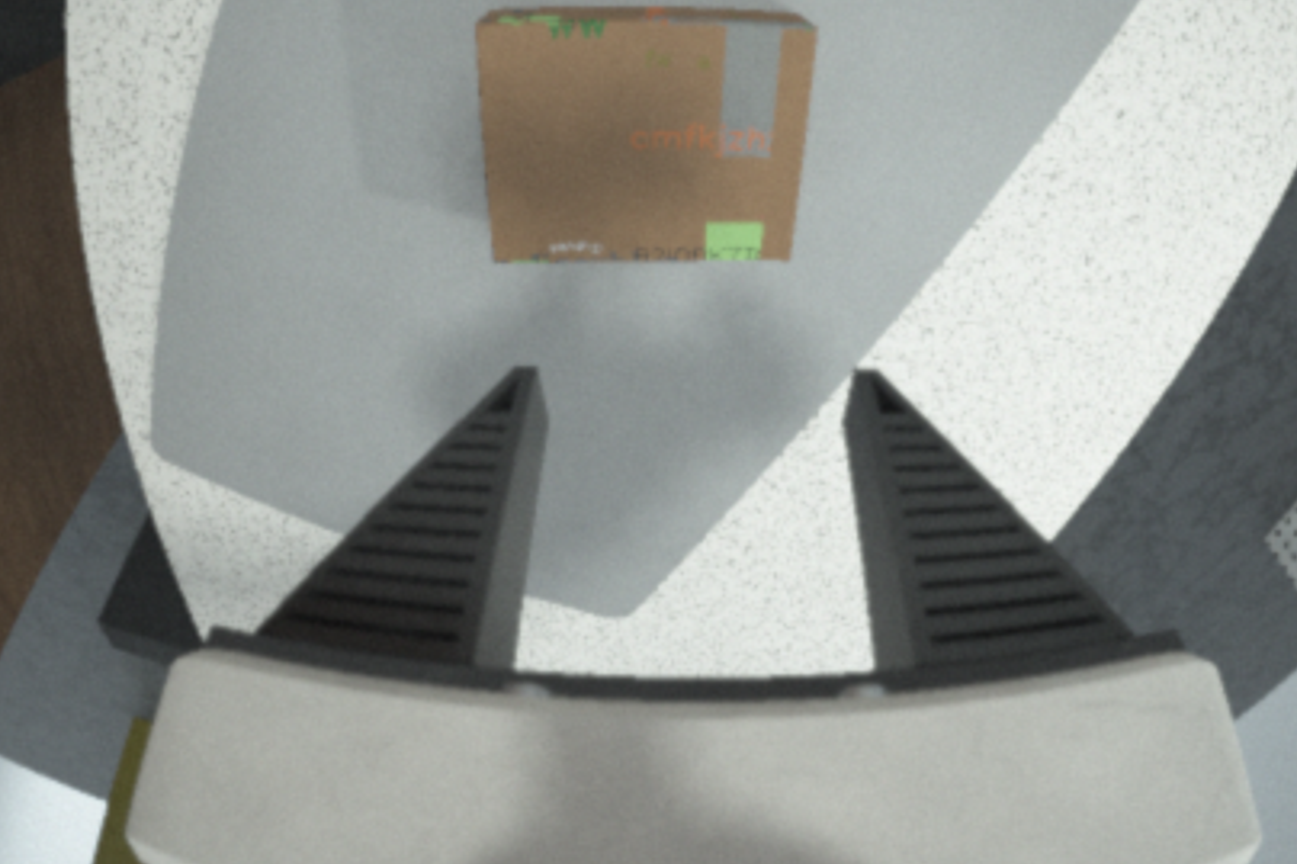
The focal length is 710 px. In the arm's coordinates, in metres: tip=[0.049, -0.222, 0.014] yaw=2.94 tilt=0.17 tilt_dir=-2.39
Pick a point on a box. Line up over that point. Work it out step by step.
Box: at (643, 133)
Where the gripper would land: (659, 165)
Gap right in the picture ≈ -0.004 m
Gap up in the picture ≈ 0.010 m
Picture right, in the arm's axes = (cos(yaw), sin(yaw)) = (cos(2.94), sin(2.94)) = (-0.980, 0.200)
Picture up, in the arm's axes = (-sin(yaw), cos(yaw)) = (-0.200, -0.980)
Move = gap right · picture right + gap up · picture up = -0.004 · (-0.980, 0.200) + 0.010 · (-0.200, -0.980) = (0.002, -0.011) m
Goal = tip + move = (0.049, -0.222) + (0.002, -0.011) = (0.051, -0.233) m
Distance to move = √(0.002² + (-0.011)²) = 0.011 m
Lined up before the move (within 0.02 m)? 0.011 < 0.02, so yes
